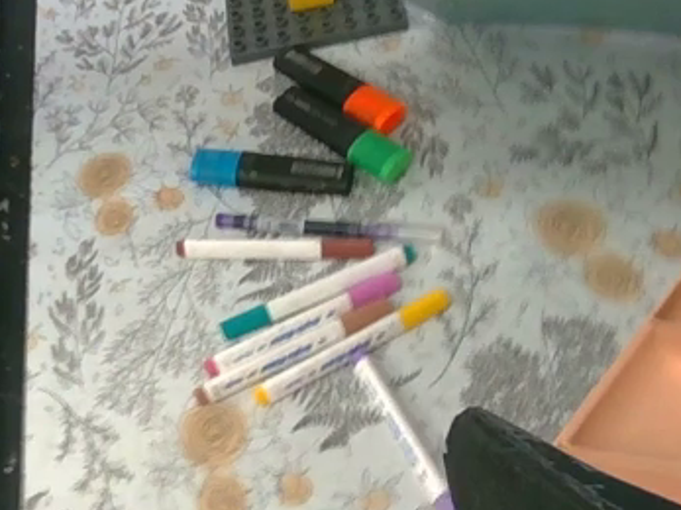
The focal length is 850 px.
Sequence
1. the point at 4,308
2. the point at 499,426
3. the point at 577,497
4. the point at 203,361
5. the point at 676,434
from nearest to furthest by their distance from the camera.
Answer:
the point at 577,497 → the point at 499,426 → the point at 676,434 → the point at 203,361 → the point at 4,308

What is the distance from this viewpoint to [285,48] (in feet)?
2.05

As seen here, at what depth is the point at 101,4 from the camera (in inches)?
27.04

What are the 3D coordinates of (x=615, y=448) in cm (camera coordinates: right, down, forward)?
(12.7, 9.2, 41.7)

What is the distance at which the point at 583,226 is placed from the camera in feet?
1.71

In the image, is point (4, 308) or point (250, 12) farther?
point (250, 12)

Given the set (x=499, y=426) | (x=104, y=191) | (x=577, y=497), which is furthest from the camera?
(x=104, y=191)

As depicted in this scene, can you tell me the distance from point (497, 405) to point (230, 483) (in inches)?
5.84

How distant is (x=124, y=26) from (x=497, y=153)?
1.024 ft

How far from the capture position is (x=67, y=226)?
1.835 ft

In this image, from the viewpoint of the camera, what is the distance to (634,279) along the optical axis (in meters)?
0.50

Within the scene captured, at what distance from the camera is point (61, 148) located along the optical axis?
1.972 feet

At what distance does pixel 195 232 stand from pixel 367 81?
163 millimetres

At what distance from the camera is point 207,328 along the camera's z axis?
1.656 feet

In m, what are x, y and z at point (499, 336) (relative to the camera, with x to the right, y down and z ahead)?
(0.085, 0.046, 0.485)

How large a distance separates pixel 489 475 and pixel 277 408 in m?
0.35

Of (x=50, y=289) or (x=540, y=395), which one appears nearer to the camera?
(x=540, y=395)

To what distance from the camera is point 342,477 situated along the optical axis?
1.464 feet

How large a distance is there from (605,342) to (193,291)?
236 mm

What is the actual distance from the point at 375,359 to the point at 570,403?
0.10m

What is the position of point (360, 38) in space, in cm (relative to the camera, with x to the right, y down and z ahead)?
(1.1, -15.3, 62.7)

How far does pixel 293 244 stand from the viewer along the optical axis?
0.52m

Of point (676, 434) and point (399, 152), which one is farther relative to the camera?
point (399, 152)
